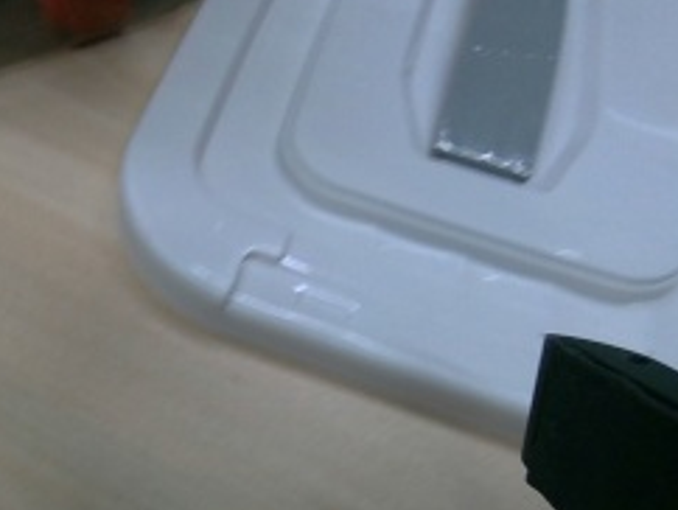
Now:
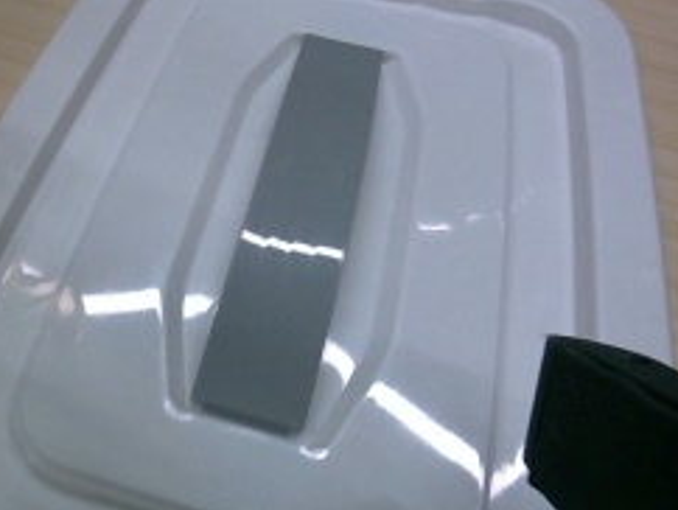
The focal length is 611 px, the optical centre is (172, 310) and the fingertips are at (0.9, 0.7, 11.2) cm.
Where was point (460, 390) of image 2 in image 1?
[661, 155]
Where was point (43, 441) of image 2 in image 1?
[314, 162]
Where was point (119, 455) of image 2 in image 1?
[376, 180]
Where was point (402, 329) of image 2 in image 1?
[606, 108]
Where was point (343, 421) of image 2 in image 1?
[564, 172]
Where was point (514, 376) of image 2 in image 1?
out of view
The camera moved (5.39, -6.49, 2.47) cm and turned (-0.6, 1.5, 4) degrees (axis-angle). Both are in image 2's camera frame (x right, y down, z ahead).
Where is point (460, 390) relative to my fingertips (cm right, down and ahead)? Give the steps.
In image 1: (661, 155)
Lens distortion: small
With the camera's turn undone = (661, 155) rotated by (0.6, -1.5, -4) degrees = (625, 119)
Disparity in y = 119 - 390 = -271 px
Pixels from centre = 119 - 310 = -191 px
Depth = (focal length * move down - pixels from centre * move ahead) / disparity = (611 * (-6.49) - (-191) * 2.47) / (-271) = (-3965.39 - (-471.77)) / (-271) = -3493.62 / (-271) = 12.9 cm
Right of the camera = (x - centre x) * depth / focal length = (460 - 172) * 12.9 / 611 = 6.1 cm
Down from the camera = (y - centre y) * depth / focal length = (390 - 310) * 12.9 / 611 = 1.7 cm
Offset = (right, down, depth) - fingertips = (6.1, 1.7, 12.9) - (0.9, 0.7, 11.2) = (5.2, 1.0, 1.7) cm
Would closing now pinch that exact spot? no
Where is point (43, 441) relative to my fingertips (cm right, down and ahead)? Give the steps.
In image 1: (314, 162)
Lens distortion: small
With the camera's turn undone = (314, 162) rotated by (0.6, -1.5, -4) degrees = (287, 147)
Disparity in y = 147 - 441 = -294 px
Pixels from centre = 147 - 310 = -163 px
Depth = (focal length * move down - pixels from centre * move ahead) / disparity = (611 * (-6.49) - (-163) * 2.47) / (-294) = (-3965.39 - (-402.61)) / (-294) = -3562.78 / (-294) = 12.1 cm
Right of the camera = (x - centre x) * depth / focal length = (43 - 172) * 12.1 / 611 = -2.6 cm
Down from the camera = (y - centre y) * depth / focal length = (441 - 310) * 12.1 / 611 = 2.6 cm
Offset = (right, down, depth) - fingertips = (-2.6, 2.6, 12.1) - (0.9, 0.7, 11.2) = (-3.5, 1.9, 0.9) cm
Would closing now pinch that exact spot? no
